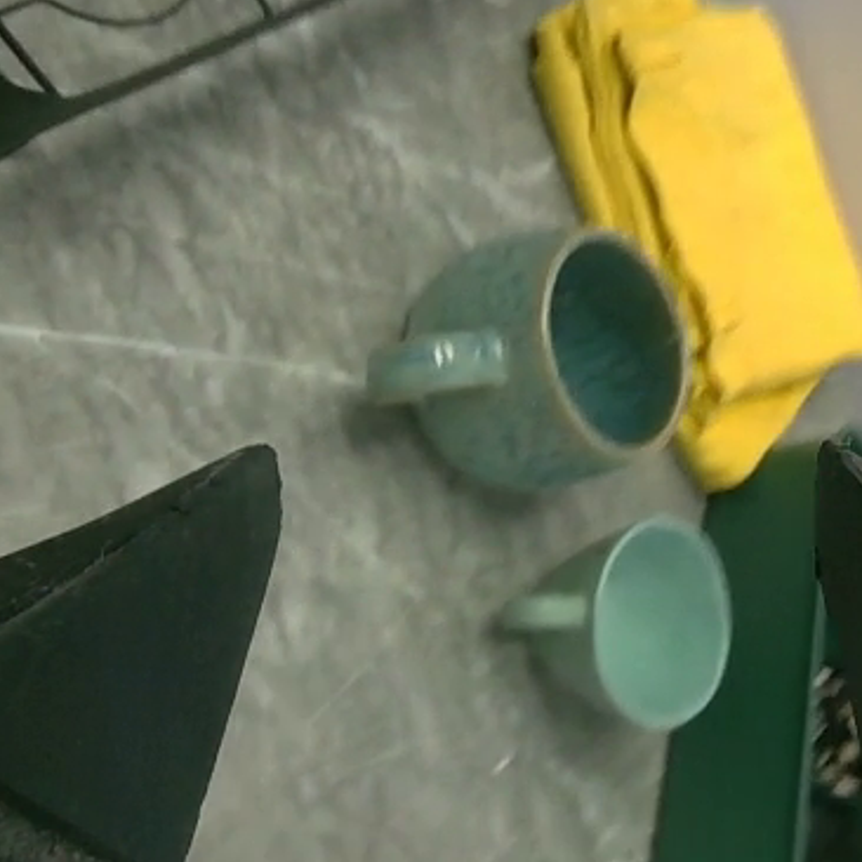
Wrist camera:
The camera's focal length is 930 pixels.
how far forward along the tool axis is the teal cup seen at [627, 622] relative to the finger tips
About 0.102 m along the axis.

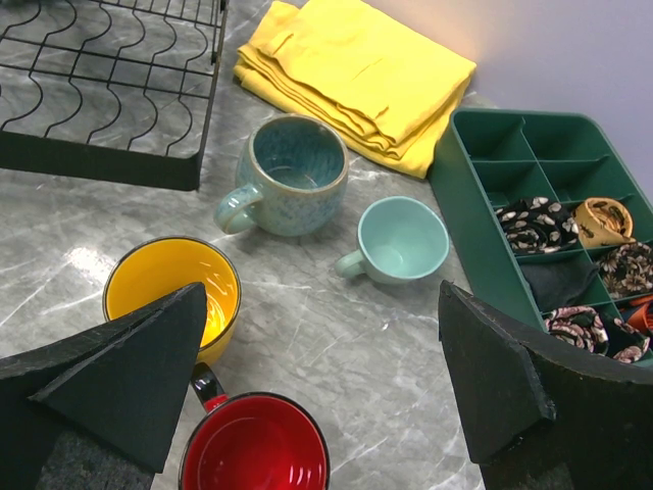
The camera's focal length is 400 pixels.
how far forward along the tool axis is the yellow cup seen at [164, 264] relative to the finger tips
About 0.098 m along the axis.

